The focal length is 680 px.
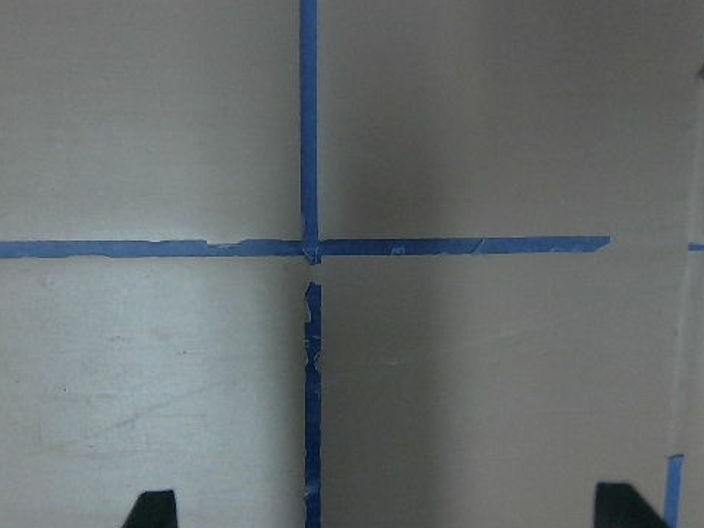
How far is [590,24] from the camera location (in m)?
0.405

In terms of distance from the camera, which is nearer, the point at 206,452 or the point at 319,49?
the point at 319,49

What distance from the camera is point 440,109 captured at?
0.405 meters

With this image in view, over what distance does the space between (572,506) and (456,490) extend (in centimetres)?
8.0

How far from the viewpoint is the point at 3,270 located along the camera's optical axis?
0.396 m

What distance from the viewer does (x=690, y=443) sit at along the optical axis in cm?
46.0

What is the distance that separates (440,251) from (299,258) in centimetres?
8.7

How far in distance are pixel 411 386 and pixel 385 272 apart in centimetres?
7.6

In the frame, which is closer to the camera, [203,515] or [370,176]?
[370,176]

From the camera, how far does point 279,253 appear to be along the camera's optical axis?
41.1cm

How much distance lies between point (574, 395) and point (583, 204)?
12.4cm

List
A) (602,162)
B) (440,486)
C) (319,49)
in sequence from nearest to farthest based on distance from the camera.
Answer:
1. (319,49)
2. (602,162)
3. (440,486)

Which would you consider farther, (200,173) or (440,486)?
(440,486)

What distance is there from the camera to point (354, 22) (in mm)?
391

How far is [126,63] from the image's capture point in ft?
1.256

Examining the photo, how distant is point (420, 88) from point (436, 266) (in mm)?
108

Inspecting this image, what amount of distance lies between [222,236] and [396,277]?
0.110m

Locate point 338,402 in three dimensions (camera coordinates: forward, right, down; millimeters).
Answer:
(431, -9, 88)

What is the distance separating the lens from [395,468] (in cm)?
44.2

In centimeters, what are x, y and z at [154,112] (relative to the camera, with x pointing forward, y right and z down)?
(38.9, -11.4, -8.8)

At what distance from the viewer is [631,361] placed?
1.462 feet

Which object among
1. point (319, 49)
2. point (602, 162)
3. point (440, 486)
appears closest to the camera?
point (319, 49)

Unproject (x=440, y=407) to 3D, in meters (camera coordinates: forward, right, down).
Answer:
(0.438, 0.057, 0.092)
